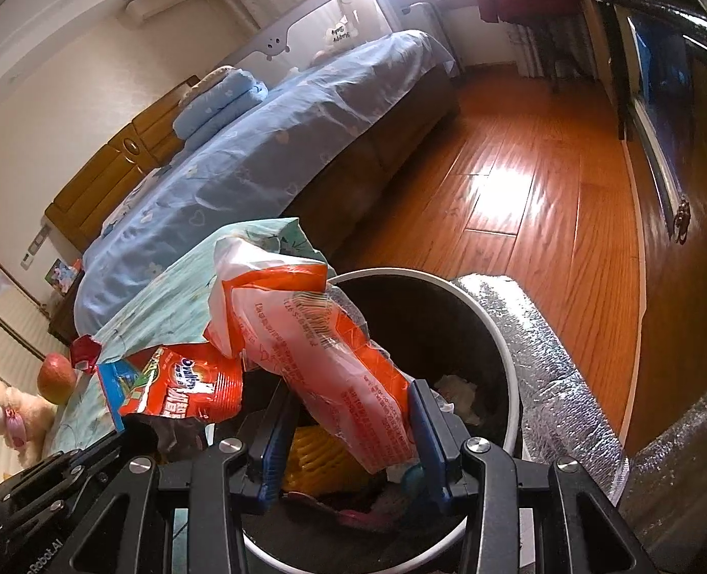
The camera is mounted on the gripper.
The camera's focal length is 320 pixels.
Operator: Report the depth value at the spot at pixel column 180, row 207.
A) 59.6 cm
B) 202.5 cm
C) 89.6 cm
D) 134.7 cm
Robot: A
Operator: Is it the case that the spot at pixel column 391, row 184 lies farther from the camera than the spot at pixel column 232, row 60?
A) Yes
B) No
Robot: B
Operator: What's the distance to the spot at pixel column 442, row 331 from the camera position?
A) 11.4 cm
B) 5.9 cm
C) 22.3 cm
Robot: C
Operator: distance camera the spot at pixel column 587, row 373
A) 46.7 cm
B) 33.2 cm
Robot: A
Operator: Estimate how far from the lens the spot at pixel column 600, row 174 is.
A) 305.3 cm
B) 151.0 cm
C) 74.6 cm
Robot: C
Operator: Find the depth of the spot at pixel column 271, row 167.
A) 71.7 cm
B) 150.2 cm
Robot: A
